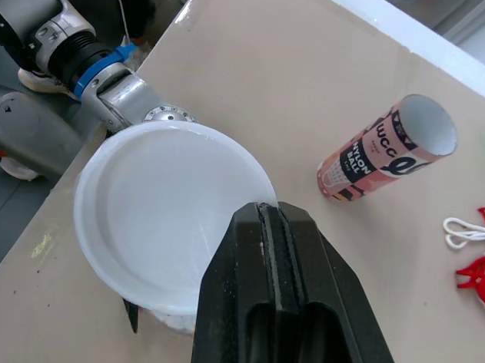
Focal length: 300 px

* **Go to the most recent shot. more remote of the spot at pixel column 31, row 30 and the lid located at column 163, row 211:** the spot at pixel column 31, row 30
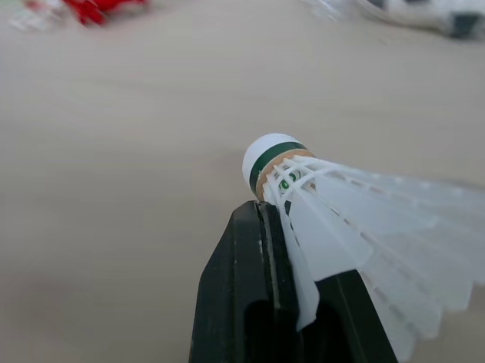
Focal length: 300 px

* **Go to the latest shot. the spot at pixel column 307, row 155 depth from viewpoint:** 0.105 m
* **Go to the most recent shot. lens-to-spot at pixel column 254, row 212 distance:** 0.079 m
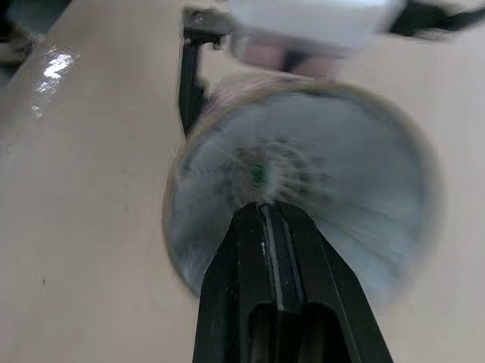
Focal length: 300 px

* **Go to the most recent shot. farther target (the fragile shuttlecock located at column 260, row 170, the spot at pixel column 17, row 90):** the spot at pixel column 17, row 90
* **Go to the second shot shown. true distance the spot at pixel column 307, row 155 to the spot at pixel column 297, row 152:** 0.004 m
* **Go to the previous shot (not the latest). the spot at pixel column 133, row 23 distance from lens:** 0.354 m
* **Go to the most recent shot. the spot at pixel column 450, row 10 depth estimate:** 0.094 m
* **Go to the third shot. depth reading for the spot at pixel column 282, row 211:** 0.082 m
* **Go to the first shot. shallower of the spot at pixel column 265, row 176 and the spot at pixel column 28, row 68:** the spot at pixel column 265, row 176
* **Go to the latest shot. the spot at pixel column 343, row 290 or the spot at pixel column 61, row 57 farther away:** the spot at pixel column 61, row 57
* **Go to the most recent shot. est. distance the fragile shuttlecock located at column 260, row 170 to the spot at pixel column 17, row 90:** 0.182 m
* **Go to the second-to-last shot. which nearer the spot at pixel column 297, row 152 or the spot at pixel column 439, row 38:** the spot at pixel column 297, row 152
